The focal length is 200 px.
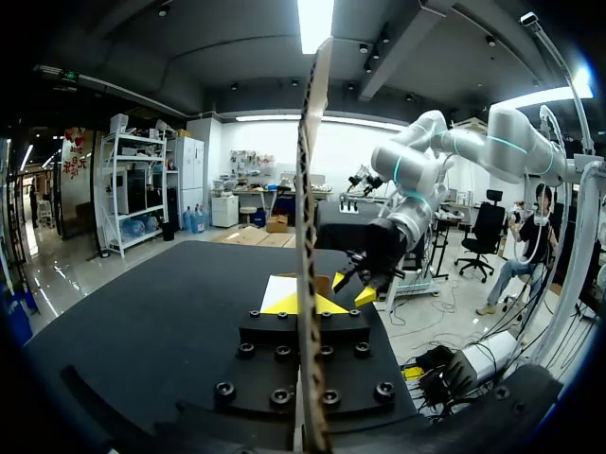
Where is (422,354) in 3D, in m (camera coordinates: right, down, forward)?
(0.781, 0.878, 0.936)

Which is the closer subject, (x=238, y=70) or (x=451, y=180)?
(x=238, y=70)

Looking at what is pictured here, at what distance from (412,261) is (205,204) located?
4.329 metres

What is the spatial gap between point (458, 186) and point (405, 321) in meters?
5.946

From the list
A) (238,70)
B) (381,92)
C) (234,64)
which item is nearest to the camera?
(234,64)

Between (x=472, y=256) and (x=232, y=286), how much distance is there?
3826mm

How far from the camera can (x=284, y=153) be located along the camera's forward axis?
4849 millimetres

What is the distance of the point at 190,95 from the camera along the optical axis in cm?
327.9

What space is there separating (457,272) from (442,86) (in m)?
3.815

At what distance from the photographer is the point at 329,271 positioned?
0.561m

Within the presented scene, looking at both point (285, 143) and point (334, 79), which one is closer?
point (334, 79)

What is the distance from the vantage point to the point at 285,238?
1.701 meters

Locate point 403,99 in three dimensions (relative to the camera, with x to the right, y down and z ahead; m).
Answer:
(2.511, -3.106, 3.934)

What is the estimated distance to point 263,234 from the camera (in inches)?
68.06

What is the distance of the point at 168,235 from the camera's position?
2.847m

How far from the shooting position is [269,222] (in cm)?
376.3

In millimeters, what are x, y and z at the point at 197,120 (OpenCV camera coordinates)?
(-2721, -2572, 4072)

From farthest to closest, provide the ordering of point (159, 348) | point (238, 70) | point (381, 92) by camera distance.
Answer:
point (381, 92) > point (238, 70) > point (159, 348)

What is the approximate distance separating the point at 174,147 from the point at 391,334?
14.741 feet

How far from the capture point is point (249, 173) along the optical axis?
4.887 meters

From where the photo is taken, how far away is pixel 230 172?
489.7cm

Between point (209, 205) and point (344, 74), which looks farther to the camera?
point (209, 205)

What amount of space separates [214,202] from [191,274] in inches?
140.25
